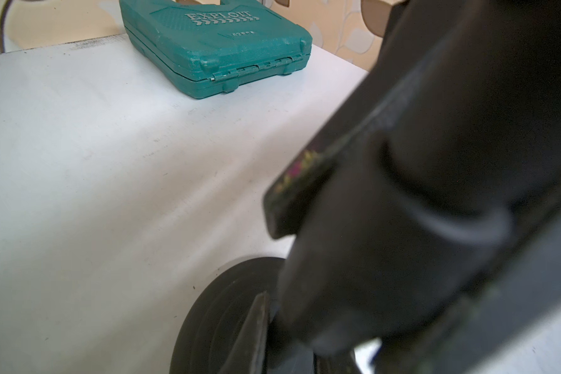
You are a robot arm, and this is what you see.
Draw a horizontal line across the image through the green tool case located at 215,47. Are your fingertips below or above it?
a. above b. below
b.
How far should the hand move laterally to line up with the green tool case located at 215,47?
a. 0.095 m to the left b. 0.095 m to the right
a.
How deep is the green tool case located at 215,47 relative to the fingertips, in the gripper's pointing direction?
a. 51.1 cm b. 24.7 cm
b.
